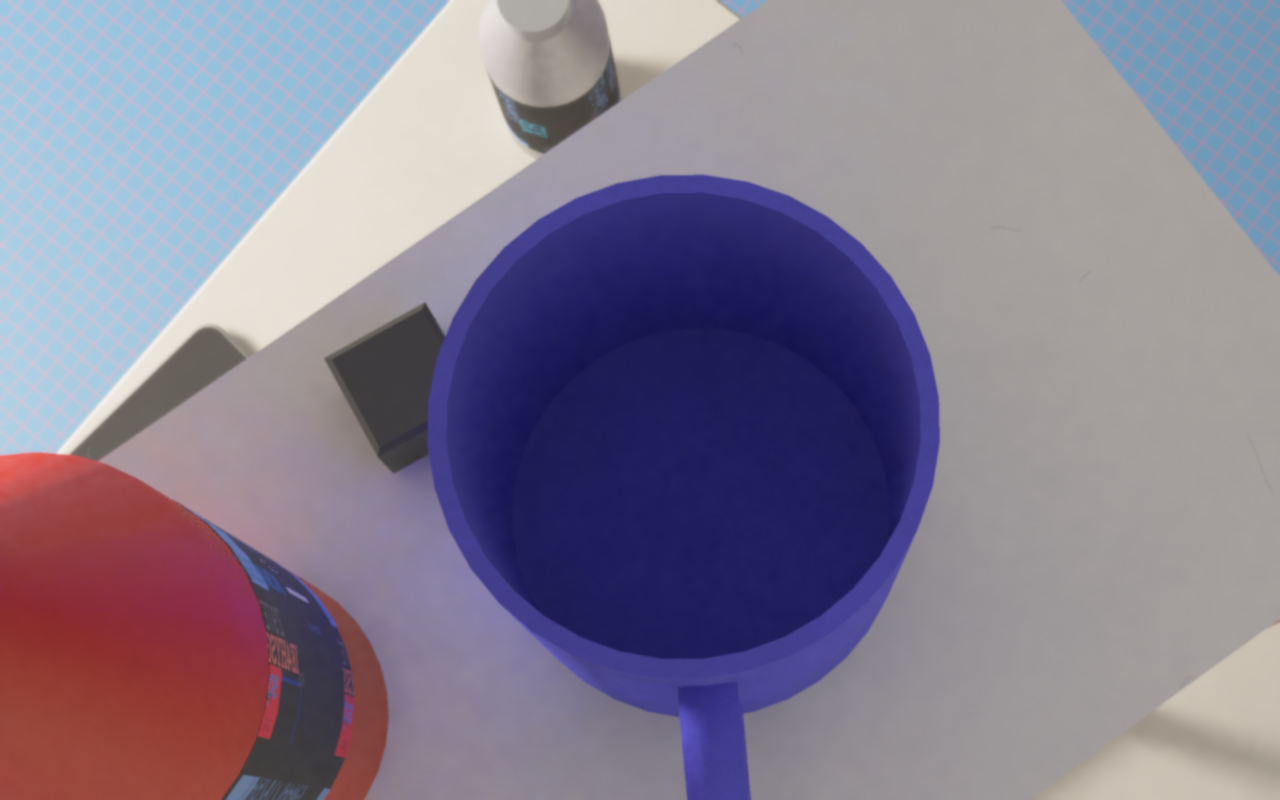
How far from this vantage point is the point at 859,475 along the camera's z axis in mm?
470

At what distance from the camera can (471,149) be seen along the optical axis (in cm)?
111.7

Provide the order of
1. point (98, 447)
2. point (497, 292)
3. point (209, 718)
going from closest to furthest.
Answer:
1. point (209, 718)
2. point (497, 292)
3. point (98, 447)

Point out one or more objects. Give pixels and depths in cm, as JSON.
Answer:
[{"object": "block", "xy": [392, 384], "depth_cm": 46.0}]

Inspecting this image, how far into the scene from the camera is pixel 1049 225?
482 mm

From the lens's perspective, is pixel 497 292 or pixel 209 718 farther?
pixel 497 292

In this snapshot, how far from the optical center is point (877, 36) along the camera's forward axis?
0.492 m

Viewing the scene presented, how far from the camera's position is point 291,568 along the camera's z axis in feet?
1.565

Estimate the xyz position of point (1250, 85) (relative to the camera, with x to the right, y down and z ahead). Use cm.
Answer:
(46.0, -23.7, 179.3)

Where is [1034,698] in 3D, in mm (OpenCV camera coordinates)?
(77, 58, 464)

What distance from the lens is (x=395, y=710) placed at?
0.470 metres

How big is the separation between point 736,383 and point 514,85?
21.93 inches

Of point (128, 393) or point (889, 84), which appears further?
point (128, 393)

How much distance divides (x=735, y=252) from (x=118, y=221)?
1.470 m

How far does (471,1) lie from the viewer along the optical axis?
1131 mm

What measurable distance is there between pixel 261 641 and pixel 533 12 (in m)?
0.649

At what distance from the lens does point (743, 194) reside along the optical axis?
1.247 feet
